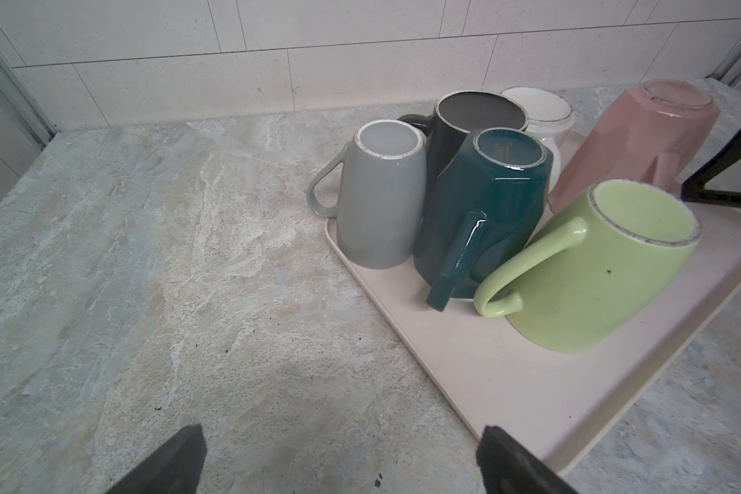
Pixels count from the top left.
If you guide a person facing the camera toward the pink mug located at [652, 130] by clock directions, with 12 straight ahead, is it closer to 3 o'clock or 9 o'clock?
9 o'clock
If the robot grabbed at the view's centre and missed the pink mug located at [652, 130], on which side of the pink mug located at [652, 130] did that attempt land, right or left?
left
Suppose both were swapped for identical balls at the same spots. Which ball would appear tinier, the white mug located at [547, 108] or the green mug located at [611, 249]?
the white mug
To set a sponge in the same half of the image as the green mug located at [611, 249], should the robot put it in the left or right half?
right
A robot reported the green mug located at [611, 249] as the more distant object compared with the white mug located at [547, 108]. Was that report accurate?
no
